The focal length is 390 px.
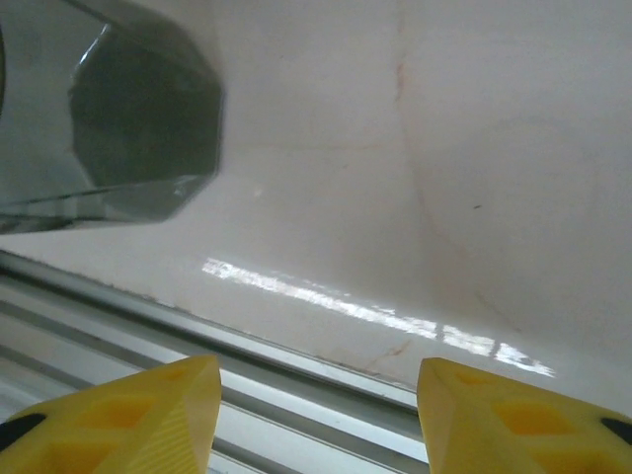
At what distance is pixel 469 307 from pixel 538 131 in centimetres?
6.7

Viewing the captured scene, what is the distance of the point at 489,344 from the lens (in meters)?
0.148

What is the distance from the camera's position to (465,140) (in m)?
0.140

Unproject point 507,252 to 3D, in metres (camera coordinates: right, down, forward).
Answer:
(0.070, 0.006, 0.141)

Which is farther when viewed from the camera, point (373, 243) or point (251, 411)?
point (251, 411)

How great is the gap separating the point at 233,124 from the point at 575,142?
0.130 meters

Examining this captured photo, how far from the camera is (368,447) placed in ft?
0.560

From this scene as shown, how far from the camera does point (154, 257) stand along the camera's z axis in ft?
0.629

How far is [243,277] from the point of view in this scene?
177mm

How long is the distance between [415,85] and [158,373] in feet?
0.414

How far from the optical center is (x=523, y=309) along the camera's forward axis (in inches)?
5.59

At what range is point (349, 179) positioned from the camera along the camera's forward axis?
15.5 centimetres

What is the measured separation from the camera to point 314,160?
15.9 cm

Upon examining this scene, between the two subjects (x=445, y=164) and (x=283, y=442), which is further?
(x=283, y=442)

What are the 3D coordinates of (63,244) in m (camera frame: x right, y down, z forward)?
(-0.137, 0.004, 0.210)

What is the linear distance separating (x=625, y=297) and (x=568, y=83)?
7.5 cm

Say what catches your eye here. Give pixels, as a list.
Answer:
- dripper (139,129)

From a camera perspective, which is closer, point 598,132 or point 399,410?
point 598,132
